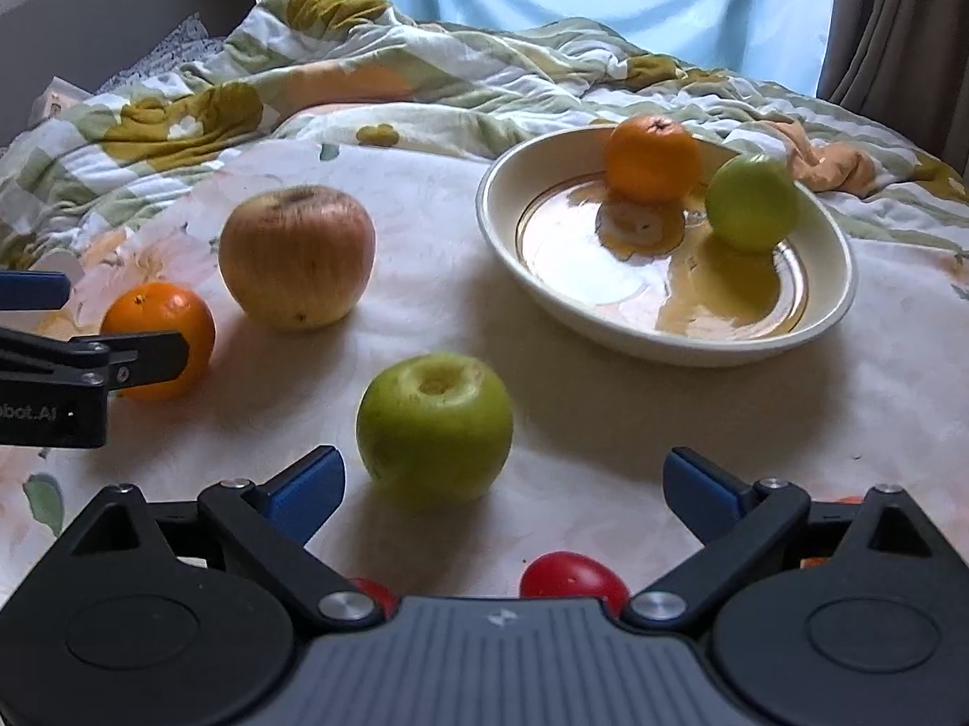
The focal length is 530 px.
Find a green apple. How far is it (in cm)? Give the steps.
Pixel: (433, 426)
Edges: (357, 439), (514, 419)
Span in pixels = √((514 - 357)² + (439 - 419)²) = 158 px
Physical span ≈ 4.9 cm
Distance from the camera = focal length × physical span / span in pixels = 530 × 4.9 / 158 = 16.4 cm
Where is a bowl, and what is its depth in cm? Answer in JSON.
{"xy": [828, 309], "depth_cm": 20.8}
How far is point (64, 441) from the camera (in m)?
0.11
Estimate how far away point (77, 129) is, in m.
0.68
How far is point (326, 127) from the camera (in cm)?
73.3
